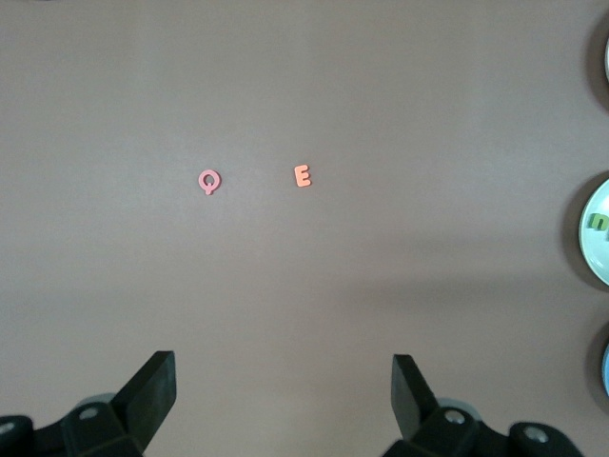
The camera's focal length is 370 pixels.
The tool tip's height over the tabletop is 0.423 metres.
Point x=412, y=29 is 0.000 metres above the tabletop.
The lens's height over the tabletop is 0.582 metres.
